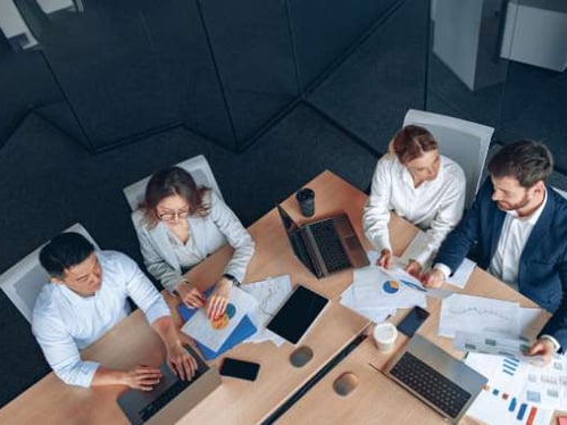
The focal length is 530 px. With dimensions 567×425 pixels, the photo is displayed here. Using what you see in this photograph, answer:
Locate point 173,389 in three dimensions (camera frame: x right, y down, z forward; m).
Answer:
(-0.40, 0.64, 1.91)

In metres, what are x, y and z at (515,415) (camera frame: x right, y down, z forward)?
(0.76, 0.67, 1.74)

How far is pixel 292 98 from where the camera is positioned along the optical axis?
442 centimetres

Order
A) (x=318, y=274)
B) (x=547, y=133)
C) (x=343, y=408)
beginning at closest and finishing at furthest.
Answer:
(x=343, y=408), (x=318, y=274), (x=547, y=133)

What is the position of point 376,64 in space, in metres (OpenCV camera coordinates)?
(0.81, -1.28, 4.57)

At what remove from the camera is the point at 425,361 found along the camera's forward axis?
191cm

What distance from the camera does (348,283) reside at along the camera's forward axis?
2.24 m

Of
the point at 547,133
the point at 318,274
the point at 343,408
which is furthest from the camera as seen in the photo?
the point at 547,133

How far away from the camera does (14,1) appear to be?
3698 mm

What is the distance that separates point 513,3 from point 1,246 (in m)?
3.98

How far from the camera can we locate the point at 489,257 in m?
2.32

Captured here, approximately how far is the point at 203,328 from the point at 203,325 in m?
0.02

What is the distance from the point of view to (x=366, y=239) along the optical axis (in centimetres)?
238

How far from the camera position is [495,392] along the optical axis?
5.92 feet

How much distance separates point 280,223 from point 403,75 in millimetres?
2441

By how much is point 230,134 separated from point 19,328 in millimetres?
2010

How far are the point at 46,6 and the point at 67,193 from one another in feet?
4.51

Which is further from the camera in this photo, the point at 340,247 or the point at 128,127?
the point at 128,127

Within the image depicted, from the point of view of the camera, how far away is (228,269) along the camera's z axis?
232cm

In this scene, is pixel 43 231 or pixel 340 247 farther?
pixel 43 231

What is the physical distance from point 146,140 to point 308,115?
1376mm

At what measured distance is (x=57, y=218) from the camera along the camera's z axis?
3.92 m

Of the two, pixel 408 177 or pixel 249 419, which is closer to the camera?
pixel 249 419
